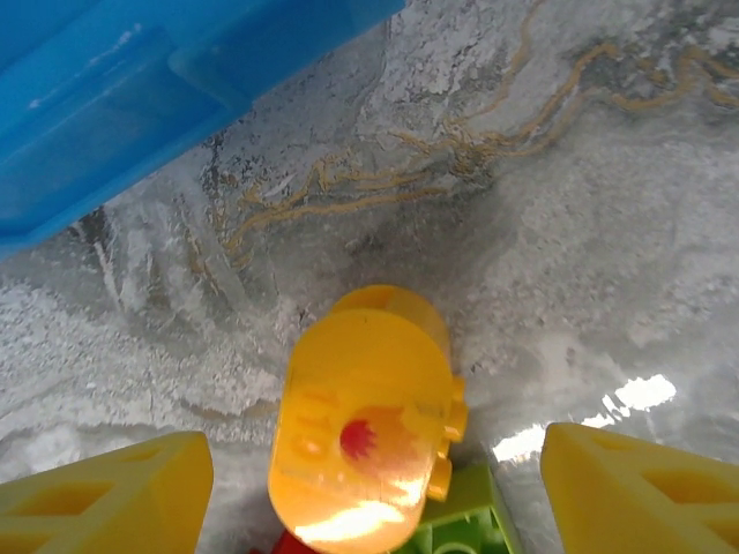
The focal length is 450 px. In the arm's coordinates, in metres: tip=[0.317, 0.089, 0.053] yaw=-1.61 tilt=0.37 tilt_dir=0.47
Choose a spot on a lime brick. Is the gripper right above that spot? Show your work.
Lime brick: at (456, 525)
Where the gripper would land: (382, 430)
Gap right in the image ≈ 0.016 m
Gap up in the image ≈ -0.032 m
Image right, in the arm's axes = (cos(yaw), sin(yaw)) = (cos(-1.61), sin(-1.61)) = (-0.039, -0.999)
Image up, in the arm's axes = (-sin(yaw), cos(yaw)) = (0.999, -0.039)
Move = gap right × image right + gap up × image up = 0.016 × (-0.039, -0.999) + (-0.032) × (0.999, -0.039) = (-0.033, -0.015) m
New position = tip + move = (0.317, 0.089) + (-0.033, -0.015) = (0.284, 0.074) m
Distance to move = √((-0.033)² + (-0.015)²) = 0.036 m
Lined up (within 0.02 m)? 0.036 ≥ 0.02, so no
